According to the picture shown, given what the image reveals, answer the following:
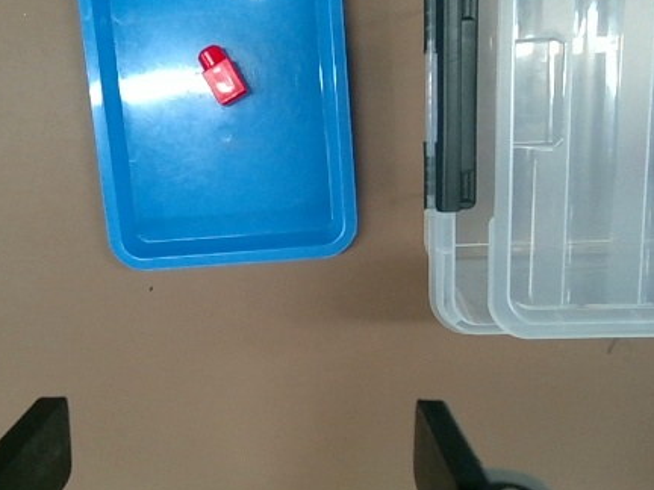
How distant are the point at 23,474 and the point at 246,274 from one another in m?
0.532

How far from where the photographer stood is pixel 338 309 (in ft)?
2.183

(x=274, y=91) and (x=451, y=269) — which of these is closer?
(x=451, y=269)

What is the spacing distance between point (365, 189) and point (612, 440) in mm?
410

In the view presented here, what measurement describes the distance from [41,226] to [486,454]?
573 millimetres

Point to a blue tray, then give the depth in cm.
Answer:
(102, 147), 59.4 cm

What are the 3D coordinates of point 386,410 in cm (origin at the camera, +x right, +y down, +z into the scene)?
(6.7, 19.0, 69.3)

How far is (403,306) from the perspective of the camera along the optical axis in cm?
66.8

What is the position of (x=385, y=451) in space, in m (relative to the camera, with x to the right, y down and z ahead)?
(0.066, 0.240, 0.704)

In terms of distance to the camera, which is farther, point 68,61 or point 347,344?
point 347,344

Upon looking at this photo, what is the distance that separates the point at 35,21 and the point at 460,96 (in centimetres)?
44.8

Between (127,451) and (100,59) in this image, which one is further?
(127,451)

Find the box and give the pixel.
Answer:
(464, 282)

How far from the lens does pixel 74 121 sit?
1.996 ft

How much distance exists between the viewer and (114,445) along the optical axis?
0.690 meters

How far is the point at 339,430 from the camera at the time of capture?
696 mm

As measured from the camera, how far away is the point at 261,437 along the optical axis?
0.694 meters

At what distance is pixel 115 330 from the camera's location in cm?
66.0

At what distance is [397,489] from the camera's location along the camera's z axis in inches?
28.15
